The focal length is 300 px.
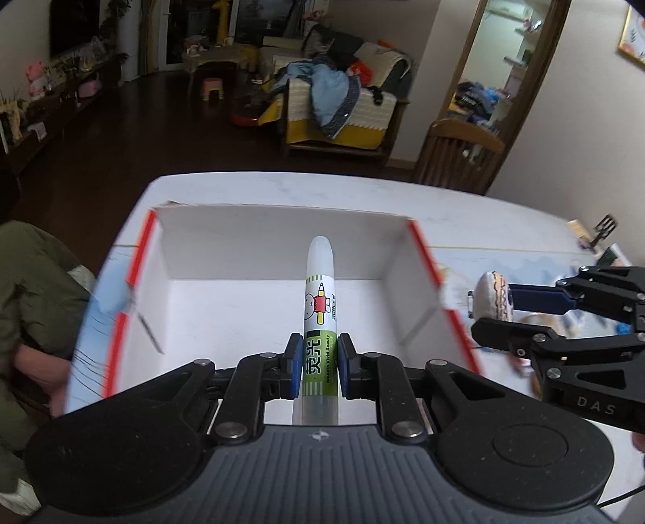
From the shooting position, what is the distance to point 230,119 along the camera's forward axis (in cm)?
232.4

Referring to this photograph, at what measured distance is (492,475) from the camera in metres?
0.040

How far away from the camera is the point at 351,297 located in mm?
377

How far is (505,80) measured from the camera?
2.524 meters

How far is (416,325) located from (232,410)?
28.1 centimetres

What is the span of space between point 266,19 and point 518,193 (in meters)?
4.312

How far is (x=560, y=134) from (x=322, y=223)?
1.185 meters

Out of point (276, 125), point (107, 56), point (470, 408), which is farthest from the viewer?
point (107, 56)

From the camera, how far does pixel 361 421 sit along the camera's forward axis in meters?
0.277

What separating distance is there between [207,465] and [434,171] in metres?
1.367

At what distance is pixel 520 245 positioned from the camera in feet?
1.843

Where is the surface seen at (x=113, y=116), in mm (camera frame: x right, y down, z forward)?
(-2042, -1507, 2183)

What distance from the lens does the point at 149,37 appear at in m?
2.799

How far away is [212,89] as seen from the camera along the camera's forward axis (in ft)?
8.664

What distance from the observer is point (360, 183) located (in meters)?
0.568

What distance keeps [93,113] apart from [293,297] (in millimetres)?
3430

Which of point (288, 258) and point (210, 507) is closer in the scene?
point (210, 507)

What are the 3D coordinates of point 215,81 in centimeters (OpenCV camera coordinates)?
(-110.7, -198.3, 261.3)

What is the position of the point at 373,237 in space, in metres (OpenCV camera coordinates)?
(0.062, -0.036, 0.343)

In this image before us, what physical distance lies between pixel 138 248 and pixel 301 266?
190mm

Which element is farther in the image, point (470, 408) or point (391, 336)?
point (391, 336)

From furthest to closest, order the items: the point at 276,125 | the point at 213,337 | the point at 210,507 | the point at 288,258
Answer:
the point at 276,125, the point at 288,258, the point at 213,337, the point at 210,507

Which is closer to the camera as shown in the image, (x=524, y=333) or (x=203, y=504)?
(x=203, y=504)
